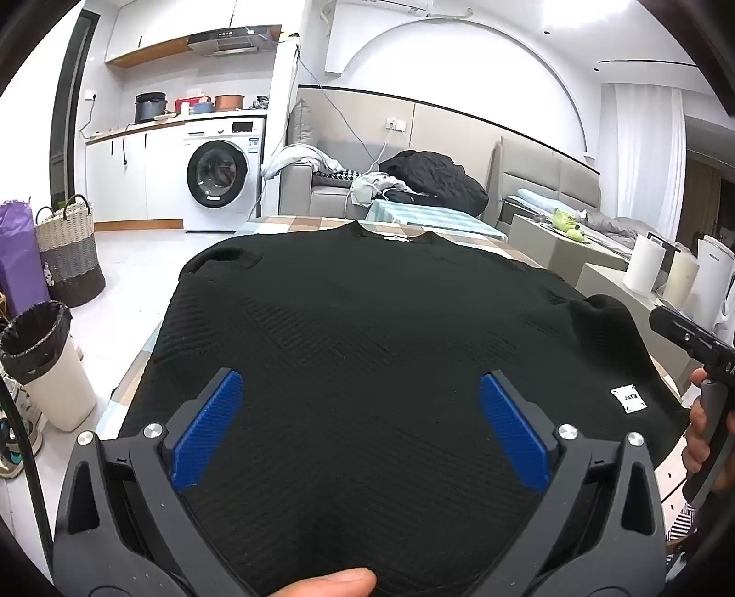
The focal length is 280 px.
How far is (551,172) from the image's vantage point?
2.678m

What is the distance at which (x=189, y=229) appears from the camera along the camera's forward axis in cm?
215.0

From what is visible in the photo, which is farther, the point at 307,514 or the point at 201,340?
the point at 201,340

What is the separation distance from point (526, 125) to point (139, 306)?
3.836 metres

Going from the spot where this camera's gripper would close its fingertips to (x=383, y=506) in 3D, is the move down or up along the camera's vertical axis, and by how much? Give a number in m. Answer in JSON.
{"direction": "down", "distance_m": 0.101}

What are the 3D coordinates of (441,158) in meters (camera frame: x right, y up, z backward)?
(0.687, 1.074, -2.082)

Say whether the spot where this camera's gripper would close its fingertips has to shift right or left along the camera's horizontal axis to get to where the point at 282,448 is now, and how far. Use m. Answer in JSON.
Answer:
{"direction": "left", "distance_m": 0.052}

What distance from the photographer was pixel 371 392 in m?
0.232

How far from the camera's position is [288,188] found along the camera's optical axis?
1.860 metres

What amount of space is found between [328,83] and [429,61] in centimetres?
102.4

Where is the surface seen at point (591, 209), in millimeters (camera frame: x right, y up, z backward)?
(3281, 1122, -2849)

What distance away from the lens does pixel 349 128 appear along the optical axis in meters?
2.287

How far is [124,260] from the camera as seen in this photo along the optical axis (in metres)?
1.545

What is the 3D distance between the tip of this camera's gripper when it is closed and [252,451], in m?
0.110

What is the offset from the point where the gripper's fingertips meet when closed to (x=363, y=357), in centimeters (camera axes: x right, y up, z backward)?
(0.6, -3.1, -13.8)

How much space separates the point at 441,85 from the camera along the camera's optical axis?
85.70 inches

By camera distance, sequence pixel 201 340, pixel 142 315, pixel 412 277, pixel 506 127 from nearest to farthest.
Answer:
pixel 201 340 → pixel 412 277 → pixel 142 315 → pixel 506 127

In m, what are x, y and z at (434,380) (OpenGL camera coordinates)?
(0.073, -0.086, -0.252)

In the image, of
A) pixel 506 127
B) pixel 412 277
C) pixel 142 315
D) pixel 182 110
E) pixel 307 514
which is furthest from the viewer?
pixel 506 127

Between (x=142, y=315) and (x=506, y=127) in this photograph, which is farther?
(x=506, y=127)

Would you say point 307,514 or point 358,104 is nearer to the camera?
point 307,514

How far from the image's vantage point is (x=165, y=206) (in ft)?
6.867

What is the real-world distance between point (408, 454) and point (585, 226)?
10.798 ft

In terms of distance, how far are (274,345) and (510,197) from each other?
10.286ft

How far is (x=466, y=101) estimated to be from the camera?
7.462 feet

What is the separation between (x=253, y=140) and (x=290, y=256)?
1.894 m

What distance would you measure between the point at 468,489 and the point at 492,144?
10.709 feet
